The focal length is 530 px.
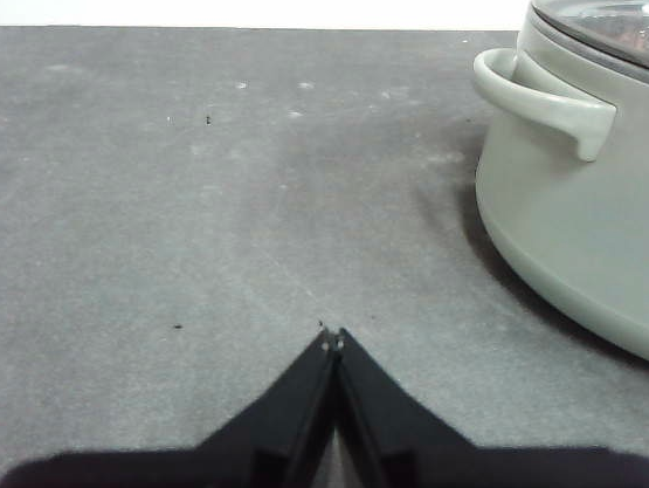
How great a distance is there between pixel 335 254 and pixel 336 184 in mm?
82

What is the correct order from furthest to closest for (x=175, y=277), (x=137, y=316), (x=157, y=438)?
1. (x=175, y=277)
2. (x=137, y=316)
3. (x=157, y=438)

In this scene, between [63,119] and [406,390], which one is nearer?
[406,390]

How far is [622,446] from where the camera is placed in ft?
0.755

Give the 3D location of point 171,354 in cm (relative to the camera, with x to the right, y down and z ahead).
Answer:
(-7.4, 5.4, 26.1)

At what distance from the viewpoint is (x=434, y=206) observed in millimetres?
373

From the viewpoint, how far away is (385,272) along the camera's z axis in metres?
0.315

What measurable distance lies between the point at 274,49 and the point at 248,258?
1.257 feet

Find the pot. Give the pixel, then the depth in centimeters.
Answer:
[587, 205], 23.5 centimeters

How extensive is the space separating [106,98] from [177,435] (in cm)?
36.6

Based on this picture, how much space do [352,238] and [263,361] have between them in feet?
0.365

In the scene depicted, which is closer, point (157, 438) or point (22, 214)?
point (157, 438)

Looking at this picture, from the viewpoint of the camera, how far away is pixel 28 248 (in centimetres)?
31.9

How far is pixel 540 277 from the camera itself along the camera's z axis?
277mm

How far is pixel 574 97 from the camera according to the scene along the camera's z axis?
0.222 metres

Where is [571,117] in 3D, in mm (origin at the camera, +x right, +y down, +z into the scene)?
(101, -52, 217)

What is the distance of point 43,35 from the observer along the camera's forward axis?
62.9 centimetres

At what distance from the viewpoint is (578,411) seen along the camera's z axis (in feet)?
0.800
